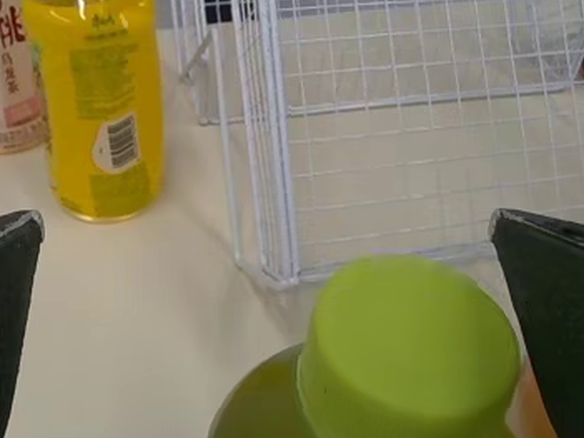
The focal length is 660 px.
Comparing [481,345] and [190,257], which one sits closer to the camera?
[481,345]

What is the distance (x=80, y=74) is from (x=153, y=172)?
7.4 centimetres

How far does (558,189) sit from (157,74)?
0.792ft

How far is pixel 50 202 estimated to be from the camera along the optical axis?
1.131 feet

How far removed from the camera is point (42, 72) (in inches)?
11.29

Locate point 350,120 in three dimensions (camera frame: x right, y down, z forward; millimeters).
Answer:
(38, -65, 435)

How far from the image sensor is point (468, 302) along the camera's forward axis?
0.094 meters

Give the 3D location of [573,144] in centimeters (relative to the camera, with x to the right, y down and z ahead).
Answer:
(17.9, -4.9, 43.8)

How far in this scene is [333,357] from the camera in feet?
0.281

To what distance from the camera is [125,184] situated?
1.066ft

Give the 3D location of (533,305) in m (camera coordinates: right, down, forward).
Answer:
(0.033, 0.012, 0.095)

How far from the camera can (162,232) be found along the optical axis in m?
0.336

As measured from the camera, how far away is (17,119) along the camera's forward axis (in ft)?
1.189

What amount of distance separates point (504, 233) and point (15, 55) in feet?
1.037

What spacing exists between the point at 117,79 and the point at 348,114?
0.192m

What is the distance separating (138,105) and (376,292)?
0.773 feet

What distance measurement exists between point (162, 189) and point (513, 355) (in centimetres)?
29.3

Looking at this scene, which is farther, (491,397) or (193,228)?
(193,228)

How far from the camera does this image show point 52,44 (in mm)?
272

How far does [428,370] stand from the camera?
8.5 cm
